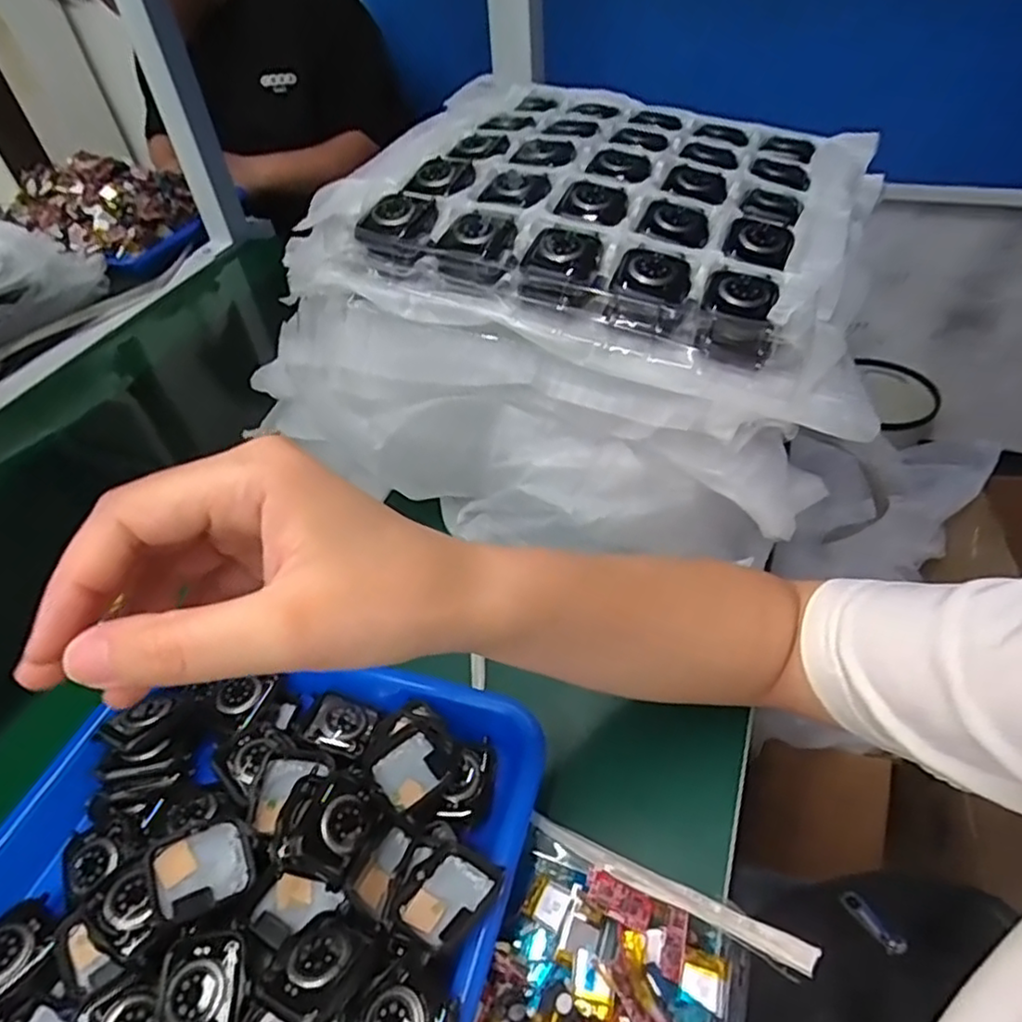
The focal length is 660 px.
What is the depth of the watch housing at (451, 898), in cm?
28.2
